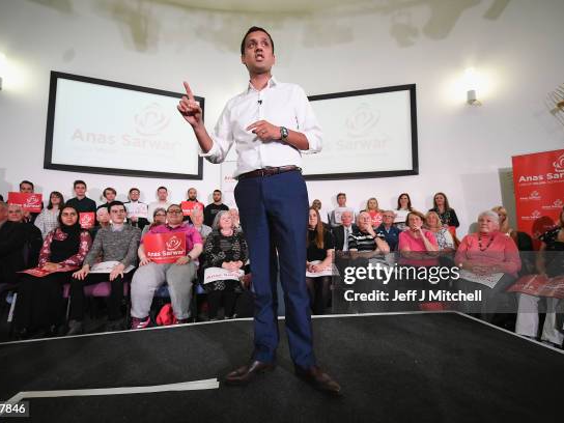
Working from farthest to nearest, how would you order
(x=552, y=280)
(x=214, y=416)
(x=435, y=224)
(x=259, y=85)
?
(x=435, y=224) → (x=552, y=280) → (x=259, y=85) → (x=214, y=416)

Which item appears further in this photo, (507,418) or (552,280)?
(552,280)

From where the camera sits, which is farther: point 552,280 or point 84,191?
point 84,191

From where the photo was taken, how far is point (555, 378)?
138 centimetres

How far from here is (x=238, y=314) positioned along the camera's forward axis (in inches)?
113

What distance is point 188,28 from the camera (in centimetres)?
582

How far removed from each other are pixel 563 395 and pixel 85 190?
18.7ft

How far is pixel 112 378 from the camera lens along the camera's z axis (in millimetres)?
1376

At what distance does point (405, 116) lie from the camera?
17.7 feet

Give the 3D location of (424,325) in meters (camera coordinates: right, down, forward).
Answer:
(1.05, 0.84, 2.22)

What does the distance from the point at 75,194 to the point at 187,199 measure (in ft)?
5.91

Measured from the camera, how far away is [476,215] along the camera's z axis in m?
5.16

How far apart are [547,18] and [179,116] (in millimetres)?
6401

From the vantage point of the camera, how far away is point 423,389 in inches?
50.1

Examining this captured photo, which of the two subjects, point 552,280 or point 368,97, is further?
point 368,97

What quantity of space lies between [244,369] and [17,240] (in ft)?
9.05

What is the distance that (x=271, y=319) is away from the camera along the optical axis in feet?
4.48

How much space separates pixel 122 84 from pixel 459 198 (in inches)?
247

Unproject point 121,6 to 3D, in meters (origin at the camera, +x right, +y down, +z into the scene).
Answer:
(-2.98, -3.81, 5.42)

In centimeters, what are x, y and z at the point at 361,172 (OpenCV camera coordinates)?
(146, -72, 549)

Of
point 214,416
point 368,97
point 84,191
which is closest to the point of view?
point 214,416

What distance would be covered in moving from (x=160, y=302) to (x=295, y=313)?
2156 mm

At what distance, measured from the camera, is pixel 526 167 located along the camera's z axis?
174 inches
